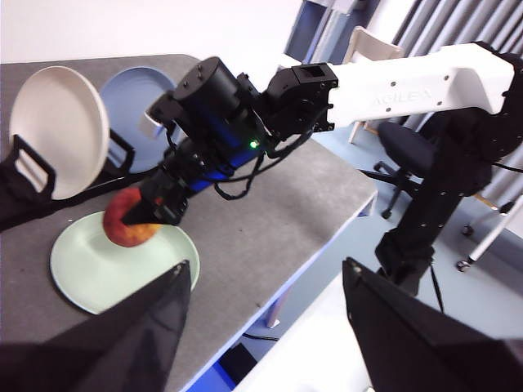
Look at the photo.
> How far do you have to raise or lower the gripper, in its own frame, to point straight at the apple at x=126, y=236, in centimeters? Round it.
For the arm to point straight at the apple at x=126, y=236, its up/down shift in the gripper's frame is 15 cm down.
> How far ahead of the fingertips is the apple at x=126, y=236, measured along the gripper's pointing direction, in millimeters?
Along where the gripper points, the separation between its tips and the apple at x=126, y=236 is 330 mm.
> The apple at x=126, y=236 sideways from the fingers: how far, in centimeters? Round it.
The off-center distance of the apple at x=126, y=236 from the gripper centerline is 19 cm left.
